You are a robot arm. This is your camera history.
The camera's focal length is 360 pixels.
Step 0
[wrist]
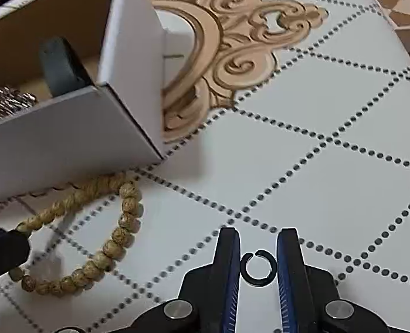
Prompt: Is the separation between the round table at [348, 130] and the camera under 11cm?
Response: No.

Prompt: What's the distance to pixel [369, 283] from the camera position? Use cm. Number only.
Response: 14.8

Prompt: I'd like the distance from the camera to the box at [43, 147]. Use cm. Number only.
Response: 18.6

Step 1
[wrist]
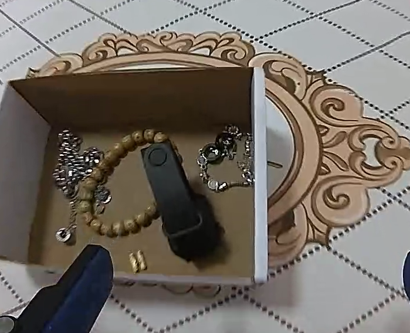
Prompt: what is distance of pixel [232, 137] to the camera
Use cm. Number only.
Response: 26.2

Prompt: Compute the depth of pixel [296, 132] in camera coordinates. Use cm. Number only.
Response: 26.1

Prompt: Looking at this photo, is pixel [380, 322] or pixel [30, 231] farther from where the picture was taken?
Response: pixel [30, 231]

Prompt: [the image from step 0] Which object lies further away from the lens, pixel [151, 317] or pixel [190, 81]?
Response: pixel [190, 81]

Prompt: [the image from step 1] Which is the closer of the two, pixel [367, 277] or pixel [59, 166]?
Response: pixel [367, 277]

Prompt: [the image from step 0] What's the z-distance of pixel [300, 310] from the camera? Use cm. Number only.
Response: 7.3

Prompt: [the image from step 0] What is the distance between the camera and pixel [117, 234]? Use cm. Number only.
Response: 19.3

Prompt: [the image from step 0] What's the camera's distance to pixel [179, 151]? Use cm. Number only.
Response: 21.2

